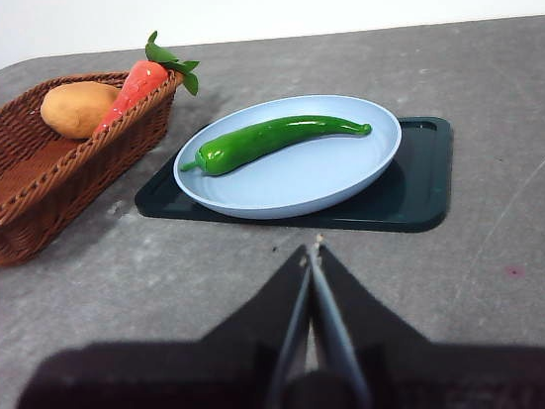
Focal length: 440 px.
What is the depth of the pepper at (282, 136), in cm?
40.9
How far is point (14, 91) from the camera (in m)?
0.758
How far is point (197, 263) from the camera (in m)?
0.323
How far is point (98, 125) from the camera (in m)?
0.451
